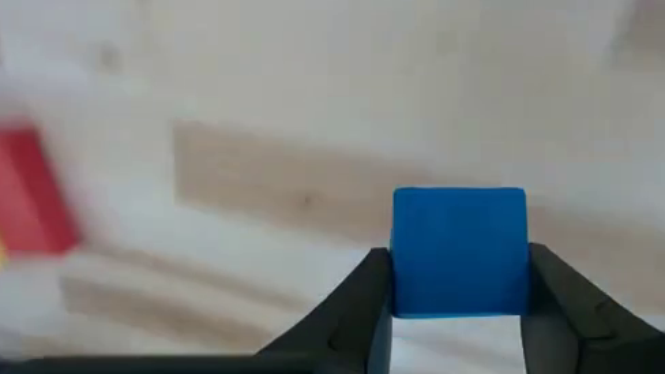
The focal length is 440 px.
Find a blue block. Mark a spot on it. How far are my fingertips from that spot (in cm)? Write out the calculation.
Where the fingertips would meet: pixel (440, 268), depth ≈ 10.9 cm
Blue block: pixel (461, 232), depth ≈ 9.3 cm
Ahead = object depth − fingertip depth = 9.3 − 10.9 = -1.6 cm
Right of the fingertips ≈ 0.3 cm
Down from the fingertips ≈ -1.0 cm
Straight-line distance = √(ahead² + right² + down²) = √((-1.6)² + 0.3² + (-1.0)²) = 1.9 cm
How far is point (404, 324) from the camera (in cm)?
19.0
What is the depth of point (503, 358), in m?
0.188
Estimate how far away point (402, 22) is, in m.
0.142
